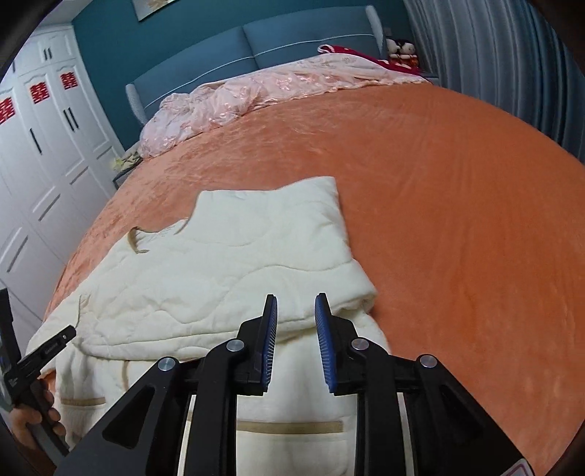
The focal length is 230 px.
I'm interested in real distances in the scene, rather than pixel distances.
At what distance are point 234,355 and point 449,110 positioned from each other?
2.630 ft

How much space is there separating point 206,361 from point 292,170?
1.254 ft

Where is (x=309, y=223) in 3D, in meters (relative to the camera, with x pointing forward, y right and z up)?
(0.225, 0.016, 0.023)

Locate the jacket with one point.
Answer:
(219, 267)

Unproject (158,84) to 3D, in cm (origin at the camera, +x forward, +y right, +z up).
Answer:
(111.3, -98.1, 117.7)

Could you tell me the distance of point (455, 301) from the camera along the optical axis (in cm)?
16.2

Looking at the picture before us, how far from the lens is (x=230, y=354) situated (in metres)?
0.071

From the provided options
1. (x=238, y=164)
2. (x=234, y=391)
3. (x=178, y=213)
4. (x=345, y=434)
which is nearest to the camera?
(x=234, y=391)

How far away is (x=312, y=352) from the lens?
0.496ft

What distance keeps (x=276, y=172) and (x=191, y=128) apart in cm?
93.4

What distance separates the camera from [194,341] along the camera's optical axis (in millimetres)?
179

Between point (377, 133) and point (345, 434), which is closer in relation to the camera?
point (345, 434)

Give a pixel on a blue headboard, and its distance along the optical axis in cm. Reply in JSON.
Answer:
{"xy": [256, 54], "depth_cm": 111.7}

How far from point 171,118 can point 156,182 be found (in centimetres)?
66.7

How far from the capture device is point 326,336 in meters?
0.084

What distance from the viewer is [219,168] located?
522mm

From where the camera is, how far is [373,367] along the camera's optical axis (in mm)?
64

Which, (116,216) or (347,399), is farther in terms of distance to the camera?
(116,216)

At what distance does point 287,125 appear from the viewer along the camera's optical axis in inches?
24.70
